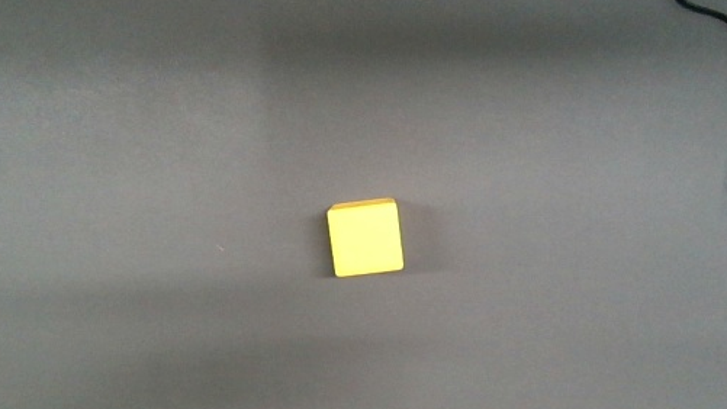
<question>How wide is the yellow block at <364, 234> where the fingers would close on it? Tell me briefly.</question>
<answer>The yellow block at <364, 234> is roughly 4.9 centimetres across.</answer>
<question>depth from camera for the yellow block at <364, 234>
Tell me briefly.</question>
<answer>The camera is separated from the yellow block at <364, 234> by 40.2 centimetres.</answer>
